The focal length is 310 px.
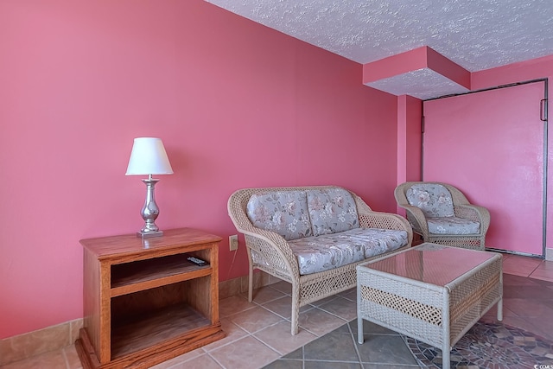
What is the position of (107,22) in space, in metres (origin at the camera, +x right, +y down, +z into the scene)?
(-1.00, -0.96, 1.85)

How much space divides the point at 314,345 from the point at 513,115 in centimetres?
358

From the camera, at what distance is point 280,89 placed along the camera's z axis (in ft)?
9.05

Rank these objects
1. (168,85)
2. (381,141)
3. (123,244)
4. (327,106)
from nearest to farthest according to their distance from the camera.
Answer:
1. (123,244)
2. (168,85)
3. (327,106)
4. (381,141)

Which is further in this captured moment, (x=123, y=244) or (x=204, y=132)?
(x=204, y=132)

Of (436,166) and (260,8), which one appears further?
(436,166)

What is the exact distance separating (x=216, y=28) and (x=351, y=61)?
66.8 inches

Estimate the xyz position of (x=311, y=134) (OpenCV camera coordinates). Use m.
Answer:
(0.34, -0.49, 3.05)

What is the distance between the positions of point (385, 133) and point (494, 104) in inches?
51.0

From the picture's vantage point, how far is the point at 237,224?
7.14ft

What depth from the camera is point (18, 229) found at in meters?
1.60

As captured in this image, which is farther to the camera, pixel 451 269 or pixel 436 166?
pixel 436 166

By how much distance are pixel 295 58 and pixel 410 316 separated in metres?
2.30

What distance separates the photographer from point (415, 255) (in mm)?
2051

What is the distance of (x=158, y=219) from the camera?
2070 mm

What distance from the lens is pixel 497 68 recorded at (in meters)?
3.70

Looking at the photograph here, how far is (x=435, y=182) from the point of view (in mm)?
3963

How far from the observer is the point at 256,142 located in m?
2.61

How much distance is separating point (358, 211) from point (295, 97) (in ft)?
4.01

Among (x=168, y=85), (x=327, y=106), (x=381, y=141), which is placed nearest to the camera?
(x=168, y=85)

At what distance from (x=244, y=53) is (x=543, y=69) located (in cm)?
329

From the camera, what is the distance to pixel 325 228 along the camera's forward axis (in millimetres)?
2664

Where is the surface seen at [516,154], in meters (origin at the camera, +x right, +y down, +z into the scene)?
(2.77, -0.35, 3.62)
